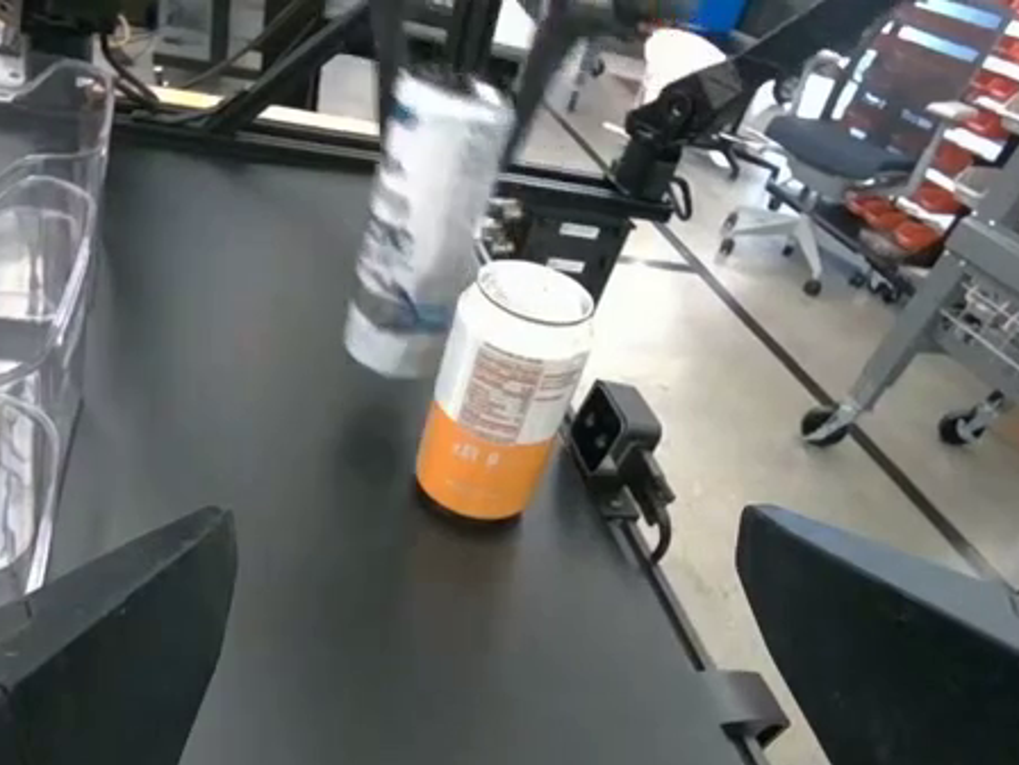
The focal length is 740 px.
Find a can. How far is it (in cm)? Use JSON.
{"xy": [519, 342], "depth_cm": 31.8}
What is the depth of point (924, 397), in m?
2.62
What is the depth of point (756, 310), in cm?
288.3
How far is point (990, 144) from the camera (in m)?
3.07
